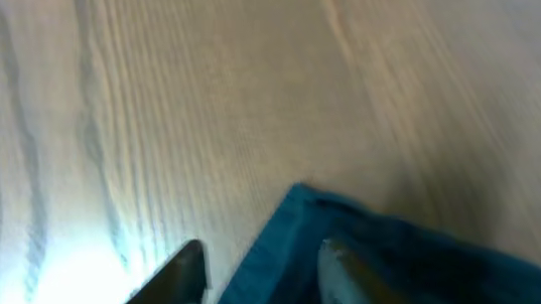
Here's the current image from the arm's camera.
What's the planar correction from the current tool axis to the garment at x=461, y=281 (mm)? Jog 126 mm to the right and 98 mm down.
